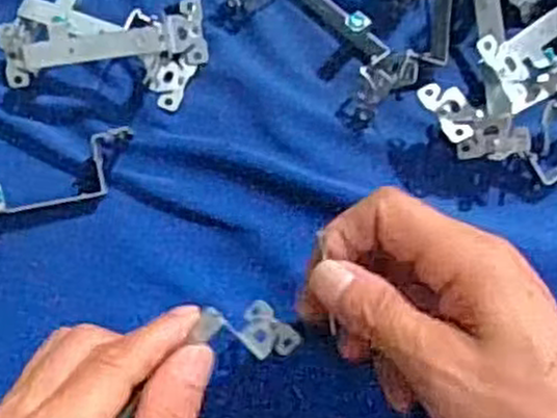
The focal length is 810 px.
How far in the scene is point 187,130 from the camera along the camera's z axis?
0.407 meters

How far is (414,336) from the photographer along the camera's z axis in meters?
0.292

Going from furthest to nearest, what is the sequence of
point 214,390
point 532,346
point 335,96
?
point 335,96 → point 214,390 → point 532,346

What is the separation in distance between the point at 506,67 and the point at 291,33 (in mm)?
117

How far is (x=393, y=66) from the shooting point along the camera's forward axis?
0.405m

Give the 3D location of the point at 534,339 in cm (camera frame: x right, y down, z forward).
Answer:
(8.7, 4.4, 27.9)

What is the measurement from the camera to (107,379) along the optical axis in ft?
0.963

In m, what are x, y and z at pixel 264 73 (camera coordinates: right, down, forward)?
(-0.007, -0.071, 0.419)

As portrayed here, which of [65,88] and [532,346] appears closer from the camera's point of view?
[532,346]

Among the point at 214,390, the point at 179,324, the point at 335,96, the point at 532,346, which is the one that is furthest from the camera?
the point at 335,96

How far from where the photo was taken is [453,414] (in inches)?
11.18

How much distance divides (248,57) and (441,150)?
0.110 meters

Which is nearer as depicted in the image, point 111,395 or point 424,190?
point 111,395

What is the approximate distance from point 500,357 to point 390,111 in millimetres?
165

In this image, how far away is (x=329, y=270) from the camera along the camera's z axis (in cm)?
31.6

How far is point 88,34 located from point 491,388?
0.247 m

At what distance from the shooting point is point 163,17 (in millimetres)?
409

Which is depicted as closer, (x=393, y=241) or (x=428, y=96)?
(x=393, y=241)

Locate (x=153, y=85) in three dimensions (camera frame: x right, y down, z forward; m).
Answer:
(-0.065, -0.064, 0.412)

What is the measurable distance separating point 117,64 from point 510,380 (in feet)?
0.837

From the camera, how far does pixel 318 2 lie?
0.422 meters

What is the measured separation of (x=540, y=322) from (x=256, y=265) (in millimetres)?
152

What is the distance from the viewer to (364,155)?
0.402m
